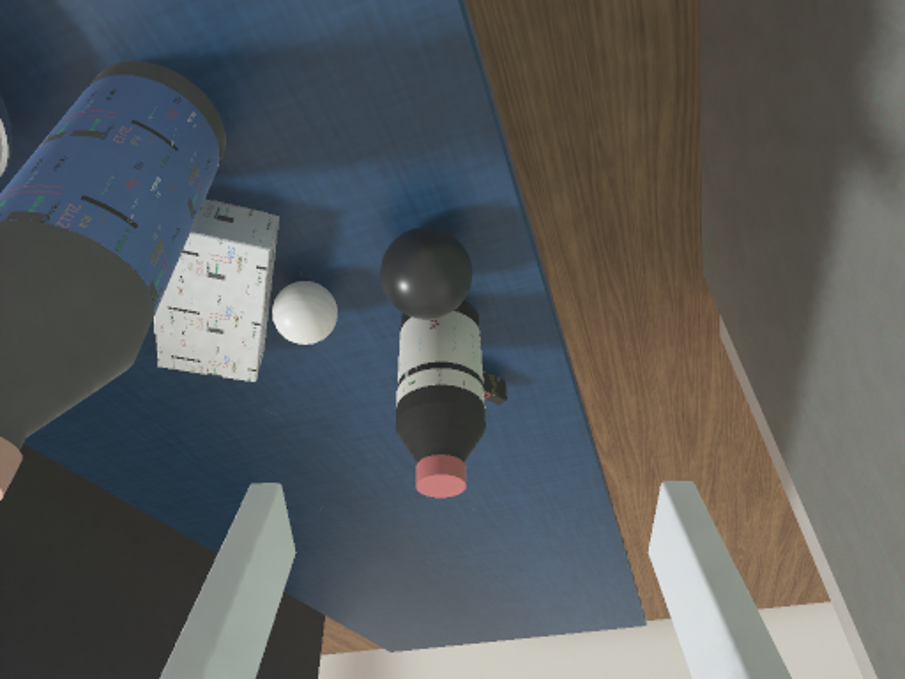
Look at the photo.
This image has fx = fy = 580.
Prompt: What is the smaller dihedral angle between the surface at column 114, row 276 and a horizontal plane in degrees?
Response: 90 degrees.

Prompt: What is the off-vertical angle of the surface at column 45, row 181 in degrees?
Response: 0 degrees.

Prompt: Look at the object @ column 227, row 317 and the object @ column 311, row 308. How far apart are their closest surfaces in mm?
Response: 5 millimeters.

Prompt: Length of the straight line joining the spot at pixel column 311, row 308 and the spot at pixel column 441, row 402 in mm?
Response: 104 millimeters.

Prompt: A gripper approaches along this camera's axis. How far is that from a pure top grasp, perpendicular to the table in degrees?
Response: 49 degrees.

